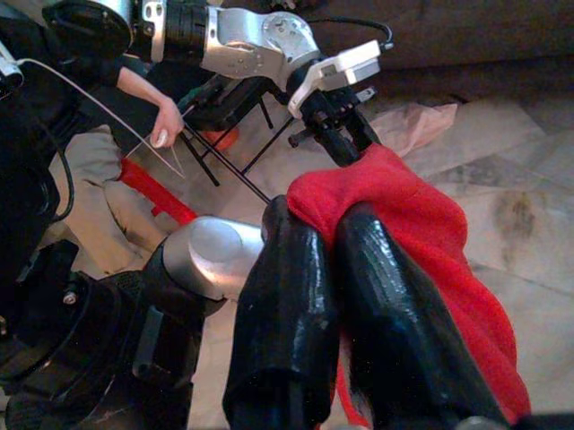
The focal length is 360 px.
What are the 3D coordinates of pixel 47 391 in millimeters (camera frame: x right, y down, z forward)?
(-145, 109, 215)

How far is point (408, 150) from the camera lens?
102.7 cm

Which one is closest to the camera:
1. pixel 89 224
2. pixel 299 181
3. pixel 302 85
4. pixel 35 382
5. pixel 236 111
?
pixel 299 181

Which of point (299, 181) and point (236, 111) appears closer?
point (299, 181)

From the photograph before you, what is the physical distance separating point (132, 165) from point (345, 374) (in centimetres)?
125.1

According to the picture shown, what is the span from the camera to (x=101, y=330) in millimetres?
233

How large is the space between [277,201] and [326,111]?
28.1 cm

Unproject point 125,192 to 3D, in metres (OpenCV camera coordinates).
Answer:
(-0.437, -0.043, 0.959)

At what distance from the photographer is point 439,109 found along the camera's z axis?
1032 millimetres

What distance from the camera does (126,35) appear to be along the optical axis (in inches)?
12.63

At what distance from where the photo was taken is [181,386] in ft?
0.913

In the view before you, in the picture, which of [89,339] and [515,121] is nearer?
[89,339]

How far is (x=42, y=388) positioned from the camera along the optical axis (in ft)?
0.697

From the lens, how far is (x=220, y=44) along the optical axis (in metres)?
0.352

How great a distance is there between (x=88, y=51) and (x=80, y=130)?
2.556 ft

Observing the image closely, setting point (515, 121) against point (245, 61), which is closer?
point (245, 61)

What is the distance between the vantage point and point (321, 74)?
0.324m

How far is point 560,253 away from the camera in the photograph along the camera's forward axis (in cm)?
82.4

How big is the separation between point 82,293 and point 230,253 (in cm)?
14.0

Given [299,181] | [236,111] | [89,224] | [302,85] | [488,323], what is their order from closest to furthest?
[299,181] → [488,323] → [302,85] → [89,224] → [236,111]

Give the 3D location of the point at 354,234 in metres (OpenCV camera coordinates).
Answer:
(0.012, 0.005, 0.068)

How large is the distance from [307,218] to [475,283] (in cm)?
7.0

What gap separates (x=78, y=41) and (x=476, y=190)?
35.20 inches
